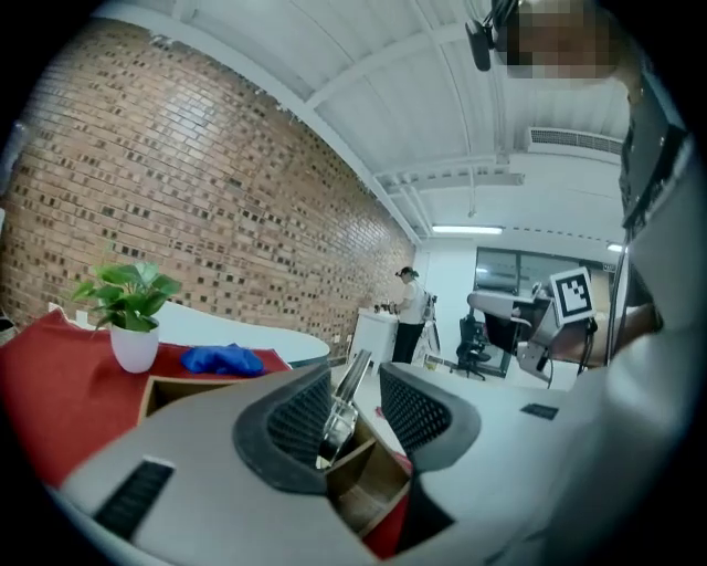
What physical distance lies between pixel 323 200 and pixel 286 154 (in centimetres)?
62.6

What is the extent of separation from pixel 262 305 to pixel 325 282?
790mm

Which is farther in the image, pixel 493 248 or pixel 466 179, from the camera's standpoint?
pixel 493 248

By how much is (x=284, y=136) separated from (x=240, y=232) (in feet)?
3.46

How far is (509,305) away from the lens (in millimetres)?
194

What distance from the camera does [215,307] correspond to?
1.07 metres

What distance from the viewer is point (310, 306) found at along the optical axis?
72.86 inches

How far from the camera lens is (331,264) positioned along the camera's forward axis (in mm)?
2029

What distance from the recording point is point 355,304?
252.2cm

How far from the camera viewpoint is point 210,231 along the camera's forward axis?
97.8 centimetres

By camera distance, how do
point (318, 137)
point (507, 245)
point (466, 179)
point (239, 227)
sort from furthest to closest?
point (507, 245), point (466, 179), point (318, 137), point (239, 227)

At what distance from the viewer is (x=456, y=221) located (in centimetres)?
350.5

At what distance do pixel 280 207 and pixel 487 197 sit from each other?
332.1 centimetres

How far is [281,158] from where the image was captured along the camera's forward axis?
51.11 inches

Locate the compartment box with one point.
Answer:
[371, 478]

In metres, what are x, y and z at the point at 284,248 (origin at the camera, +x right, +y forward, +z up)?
(-0.672, 1.497, 0.301)

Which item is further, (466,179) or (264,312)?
(466,179)

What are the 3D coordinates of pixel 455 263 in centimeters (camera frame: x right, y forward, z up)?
(252.9, 384.5, 41.2)

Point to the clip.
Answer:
(335, 407)
